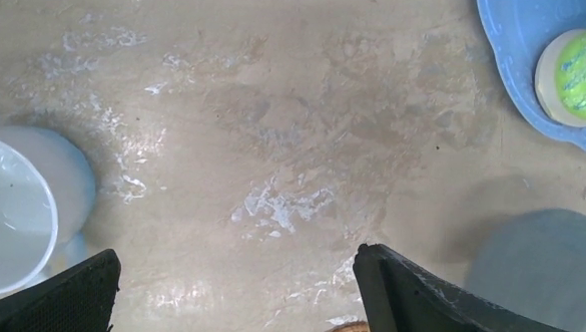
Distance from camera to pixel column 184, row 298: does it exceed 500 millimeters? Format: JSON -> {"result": false}
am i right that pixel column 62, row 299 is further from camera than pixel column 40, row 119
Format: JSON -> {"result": false}
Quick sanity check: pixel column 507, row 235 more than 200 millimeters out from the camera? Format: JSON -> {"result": true}
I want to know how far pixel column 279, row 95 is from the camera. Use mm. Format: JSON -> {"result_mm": 312}
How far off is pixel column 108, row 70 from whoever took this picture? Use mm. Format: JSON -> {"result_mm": 291}
